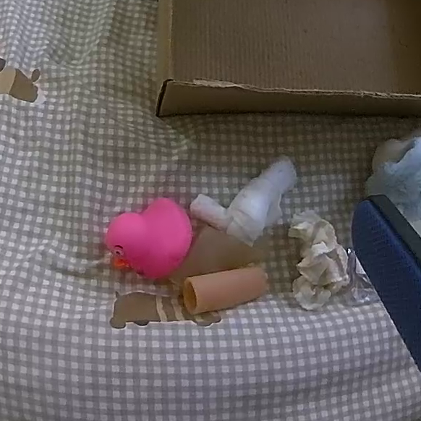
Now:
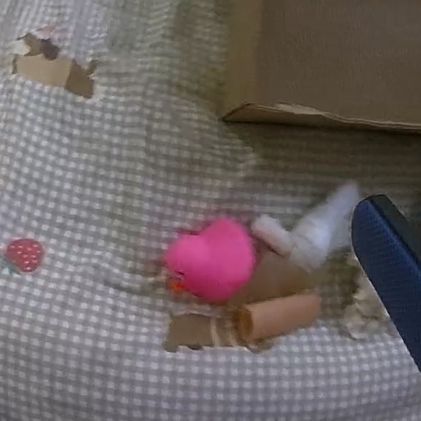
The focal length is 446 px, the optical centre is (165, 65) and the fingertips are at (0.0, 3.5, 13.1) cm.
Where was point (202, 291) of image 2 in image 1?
[145, 268]
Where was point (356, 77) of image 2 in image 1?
[286, 66]
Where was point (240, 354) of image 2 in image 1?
[187, 327]
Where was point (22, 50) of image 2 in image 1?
out of view
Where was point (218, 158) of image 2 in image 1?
[153, 145]
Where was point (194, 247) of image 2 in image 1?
[134, 227]
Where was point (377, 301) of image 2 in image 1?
[324, 271]
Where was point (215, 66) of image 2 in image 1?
[148, 69]
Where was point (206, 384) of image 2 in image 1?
[155, 358]
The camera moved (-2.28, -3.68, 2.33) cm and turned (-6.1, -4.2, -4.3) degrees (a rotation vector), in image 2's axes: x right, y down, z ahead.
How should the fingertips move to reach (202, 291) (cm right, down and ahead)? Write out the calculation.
In image 1: (145, 268)
Lens distortion: too large to triangulate
Depth ≈ 22.1 cm
Right of the camera ≈ 2.1 cm
Down from the camera ≈ 12.3 cm
Offset = (right, down, depth) - fingertips = (2.1, 12.3, 22.1) - (0.0, 3.5, 13.1) = (2.1, 8.8, 9.0) cm
Between the fingers? no
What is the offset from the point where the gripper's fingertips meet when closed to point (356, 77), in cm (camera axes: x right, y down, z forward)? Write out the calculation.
In image 1: (286, 66)
Lens distortion: noticeable, but triangulation still works here
Without the rotation = (286, 66) rotated by (6.1, 4.2, 4.3) degrees = (324, 28)
Shift in y = 28 - 77 = -49 px
Pixels from centre = 28 - 65 = -37 px
Depth = (focal length · move down - pixels from centre · move ahead) / shift = (446 · (-3.68) - (-37) · 2.33) / (-49) = (-1641.28 - (-86.21)) / (-49) = -1555.07 / (-49) = 31.7 cm
Right of the camera ≈ 14.5 cm
Down from the camera ≈ 0.9 cm
Offset = (right, down, depth) - fingertips = (14.5, 0.9, 31.7) - (0.0, 3.5, 13.1) = (14.5, -2.6, 18.6) cm
Between the fingers? no
